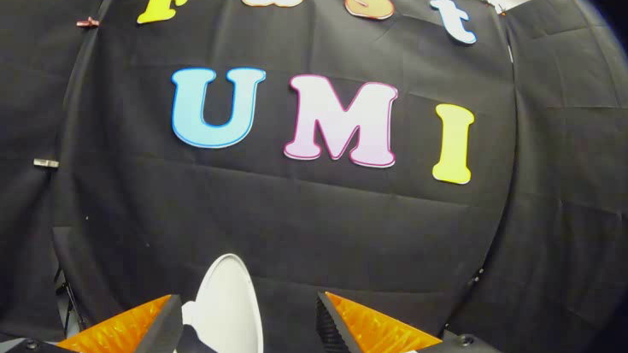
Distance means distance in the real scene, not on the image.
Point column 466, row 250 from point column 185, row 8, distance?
150.3cm

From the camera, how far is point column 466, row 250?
91.0cm

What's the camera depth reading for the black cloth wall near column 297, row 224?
85.1cm

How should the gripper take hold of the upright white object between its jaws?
Center the jaws on either side of it and close them slowly so that it doesn't tip or get crushed.

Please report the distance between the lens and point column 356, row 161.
86.5cm

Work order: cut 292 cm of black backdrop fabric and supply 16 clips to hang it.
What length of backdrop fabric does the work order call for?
292 cm

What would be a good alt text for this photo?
A gripper with orange pads reaches toward a white object in front of a black backdrop decorated with colorful letters.

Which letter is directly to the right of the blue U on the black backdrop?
The letter M is directly to the right of the blue U.

